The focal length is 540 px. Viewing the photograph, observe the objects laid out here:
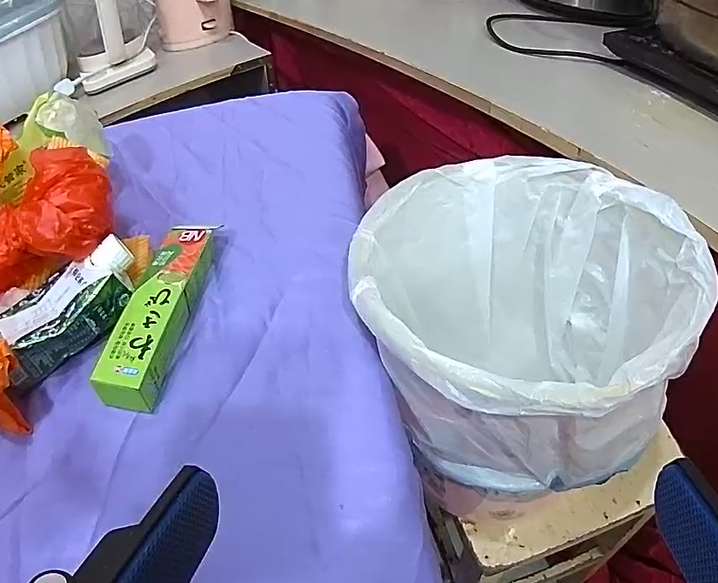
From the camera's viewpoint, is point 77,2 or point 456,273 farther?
point 77,2

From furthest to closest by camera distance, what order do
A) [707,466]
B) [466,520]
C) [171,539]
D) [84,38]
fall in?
1. [84,38]
2. [707,466]
3. [466,520]
4. [171,539]

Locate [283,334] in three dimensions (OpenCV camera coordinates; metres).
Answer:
(-0.052, 0.029, 0.368)

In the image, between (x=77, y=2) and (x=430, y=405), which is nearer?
(x=430, y=405)

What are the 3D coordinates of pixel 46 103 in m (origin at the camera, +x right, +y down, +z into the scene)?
(-0.314, -0.186, 0.445)

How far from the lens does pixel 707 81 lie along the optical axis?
47.7cm

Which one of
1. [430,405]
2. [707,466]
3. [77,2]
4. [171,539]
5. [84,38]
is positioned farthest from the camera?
[84,38]

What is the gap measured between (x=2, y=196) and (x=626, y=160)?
1.948ft

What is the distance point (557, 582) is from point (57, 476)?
0.894 metres

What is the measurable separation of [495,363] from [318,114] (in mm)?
341

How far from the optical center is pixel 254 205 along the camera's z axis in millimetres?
477

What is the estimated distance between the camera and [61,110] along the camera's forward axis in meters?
0.441

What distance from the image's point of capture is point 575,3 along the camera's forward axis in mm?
705

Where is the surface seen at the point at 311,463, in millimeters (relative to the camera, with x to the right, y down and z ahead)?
(-29, 98, 300)

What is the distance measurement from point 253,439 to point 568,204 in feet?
1.061

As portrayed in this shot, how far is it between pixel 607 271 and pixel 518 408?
0.719ft

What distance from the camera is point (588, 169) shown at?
42.2 cm

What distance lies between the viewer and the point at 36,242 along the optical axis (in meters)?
0.337

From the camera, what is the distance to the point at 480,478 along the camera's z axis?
0.371 meters

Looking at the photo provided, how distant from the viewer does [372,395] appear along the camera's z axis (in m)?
0.332

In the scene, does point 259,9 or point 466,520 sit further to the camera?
point 259,9

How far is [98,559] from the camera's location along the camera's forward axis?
7.6 cm

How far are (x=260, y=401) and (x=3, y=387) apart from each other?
6.96 inches
